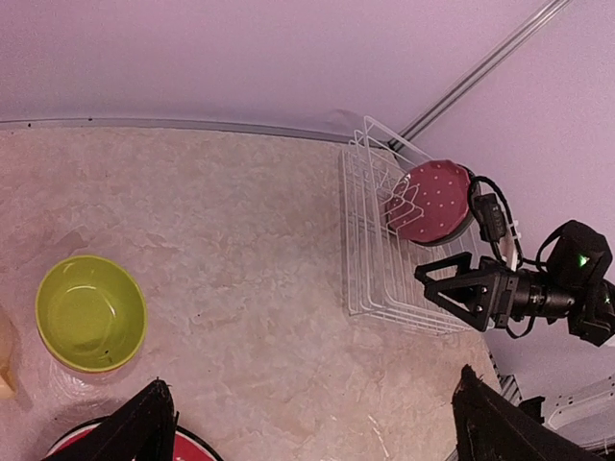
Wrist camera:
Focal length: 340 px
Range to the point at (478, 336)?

72.6 cm.

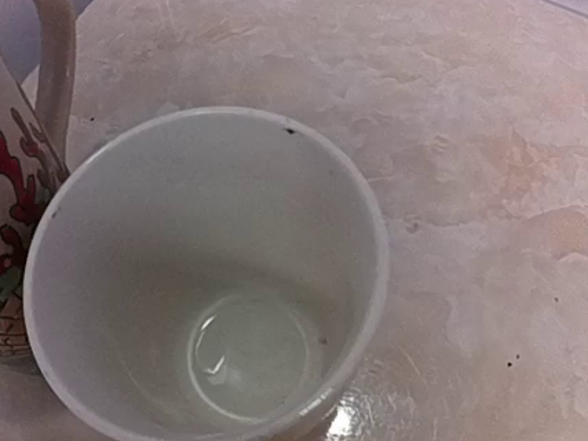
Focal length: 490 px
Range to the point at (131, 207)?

12.5 cm.

